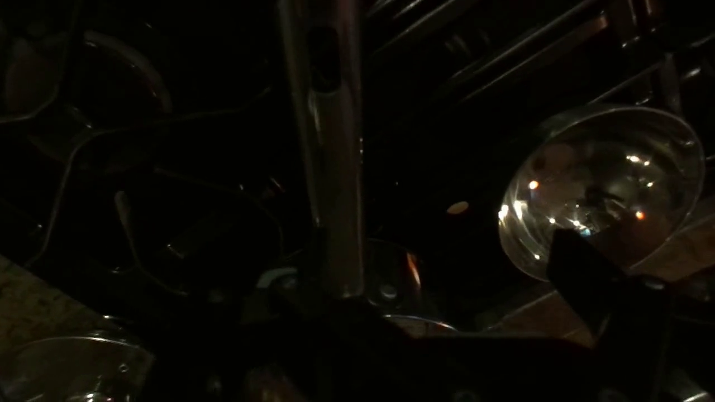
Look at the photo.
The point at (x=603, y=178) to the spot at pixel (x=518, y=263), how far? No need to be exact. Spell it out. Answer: Eighty-one millimetres.
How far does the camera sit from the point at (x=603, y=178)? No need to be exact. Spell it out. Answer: Two hundred sixty-eight millimetres.
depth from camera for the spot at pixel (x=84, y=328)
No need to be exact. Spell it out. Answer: Four hundred ten millimetres.
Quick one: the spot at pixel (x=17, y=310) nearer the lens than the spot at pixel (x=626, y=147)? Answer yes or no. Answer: No.
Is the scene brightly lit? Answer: No, it's very dark.
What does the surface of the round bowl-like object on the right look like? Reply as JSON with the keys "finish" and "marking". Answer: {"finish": "shiny", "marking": "bright spots of reflected light"}
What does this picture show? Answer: A very dark, close view of what looks like a stove top with thin metal grates, a long metal handle, and a shiny round bowl-like object on the right.
